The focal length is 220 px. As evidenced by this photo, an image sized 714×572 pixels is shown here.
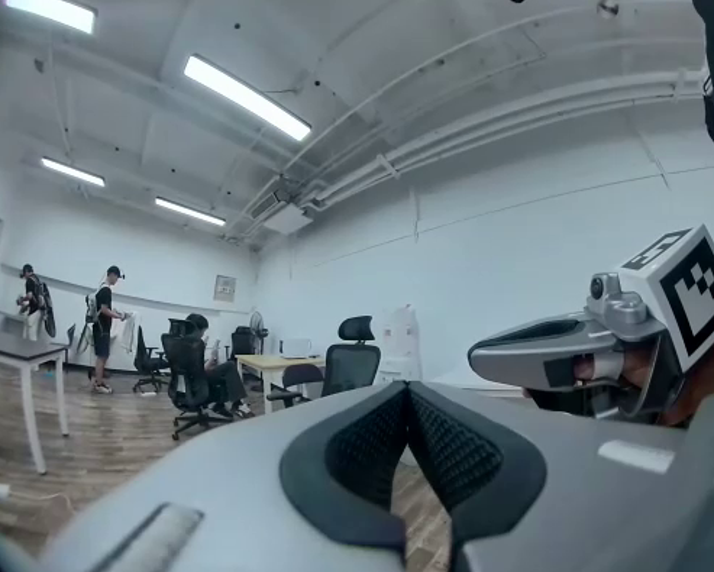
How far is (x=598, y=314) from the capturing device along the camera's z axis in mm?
103

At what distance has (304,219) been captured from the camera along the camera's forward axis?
3368 millimetres

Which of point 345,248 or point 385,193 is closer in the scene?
point 385,193

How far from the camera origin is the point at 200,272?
14.072 ft

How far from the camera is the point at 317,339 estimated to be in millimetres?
3074

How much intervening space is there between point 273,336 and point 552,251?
14.130 feet

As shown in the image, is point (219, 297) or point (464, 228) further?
point (219, 297)

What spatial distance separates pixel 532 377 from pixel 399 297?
2.175 meters

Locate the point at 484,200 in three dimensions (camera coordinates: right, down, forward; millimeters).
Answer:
(1180, -824, 1756)

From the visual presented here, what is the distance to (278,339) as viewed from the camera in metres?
3.853

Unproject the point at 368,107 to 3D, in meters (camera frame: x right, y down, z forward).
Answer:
(0.049, -2.022, 2.087)

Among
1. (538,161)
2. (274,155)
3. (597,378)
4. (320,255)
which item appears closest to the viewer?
(597,378)

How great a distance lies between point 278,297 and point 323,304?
1.406 metres

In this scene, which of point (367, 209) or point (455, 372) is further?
point (367, 209)

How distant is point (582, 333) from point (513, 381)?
2.30 inches

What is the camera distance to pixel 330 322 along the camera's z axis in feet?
9.607

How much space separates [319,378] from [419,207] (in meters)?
2.055

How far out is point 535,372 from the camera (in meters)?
0.105

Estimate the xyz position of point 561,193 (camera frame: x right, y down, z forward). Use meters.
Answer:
(1.670, -0.795, 1.251)

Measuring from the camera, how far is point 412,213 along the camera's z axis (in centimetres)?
231.8

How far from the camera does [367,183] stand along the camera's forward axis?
230.7 centimetres

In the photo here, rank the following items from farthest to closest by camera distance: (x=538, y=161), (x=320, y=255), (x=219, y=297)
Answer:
1. (x=219, y=297)
2. (x=320, y=255)
3. (x=538, y=161)

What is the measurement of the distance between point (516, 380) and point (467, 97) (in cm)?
292.6
